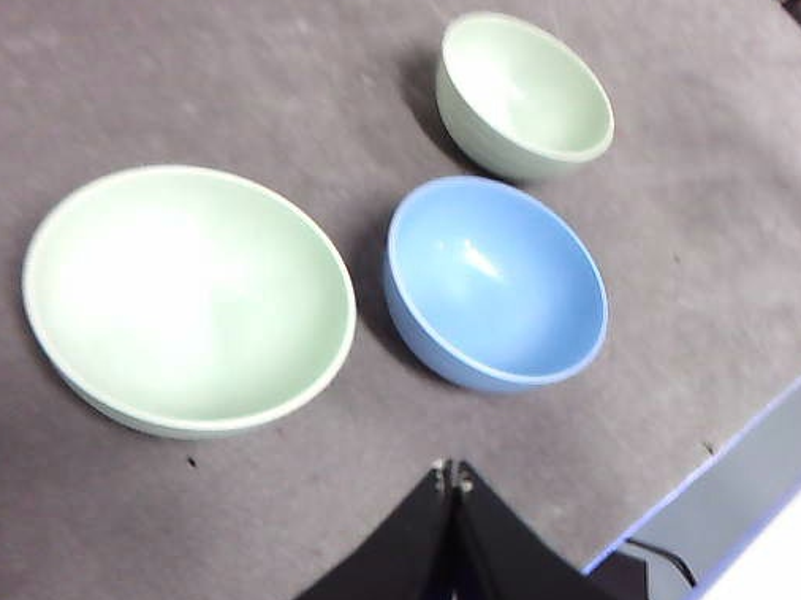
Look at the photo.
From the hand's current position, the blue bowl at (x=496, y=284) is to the right.
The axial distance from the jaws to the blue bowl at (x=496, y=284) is 332 millimetres.
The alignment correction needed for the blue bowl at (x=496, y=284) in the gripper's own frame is 29 millimetres right and 56 millimetres down.
